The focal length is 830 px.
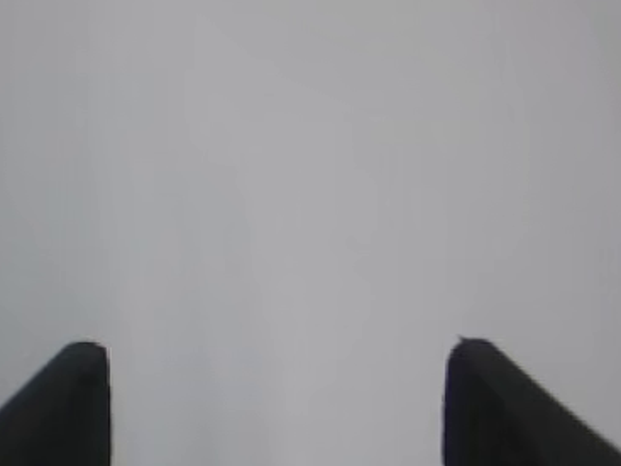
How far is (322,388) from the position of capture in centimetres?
35.9

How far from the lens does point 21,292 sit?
37.1 cm

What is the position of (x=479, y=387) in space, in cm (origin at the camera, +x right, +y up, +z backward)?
(2.1, -1.9, -10.8)

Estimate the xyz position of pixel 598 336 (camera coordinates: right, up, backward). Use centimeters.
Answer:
(12.5, -4.5, -37.8)

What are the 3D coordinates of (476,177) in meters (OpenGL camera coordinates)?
(0.081, 0.028, -0.414)

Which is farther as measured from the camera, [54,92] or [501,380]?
[54,92]

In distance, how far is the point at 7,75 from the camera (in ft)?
1.40

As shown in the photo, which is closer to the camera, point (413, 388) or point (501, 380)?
point (501, 380)

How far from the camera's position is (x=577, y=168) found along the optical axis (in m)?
0.42

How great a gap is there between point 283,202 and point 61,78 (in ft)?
0.45

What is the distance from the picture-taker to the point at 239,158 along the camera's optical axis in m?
0.41

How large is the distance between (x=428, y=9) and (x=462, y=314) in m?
0.18

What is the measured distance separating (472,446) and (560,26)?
400 mm

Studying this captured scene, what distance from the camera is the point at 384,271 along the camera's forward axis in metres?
0.39

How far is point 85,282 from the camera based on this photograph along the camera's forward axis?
375 mm

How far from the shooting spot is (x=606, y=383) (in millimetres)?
367

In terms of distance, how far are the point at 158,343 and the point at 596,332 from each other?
7.56 inches

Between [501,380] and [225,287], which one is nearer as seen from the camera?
[501,380]

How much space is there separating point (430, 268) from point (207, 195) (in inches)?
4.38

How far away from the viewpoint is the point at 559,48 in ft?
1.50

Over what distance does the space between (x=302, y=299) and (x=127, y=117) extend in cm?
13.3
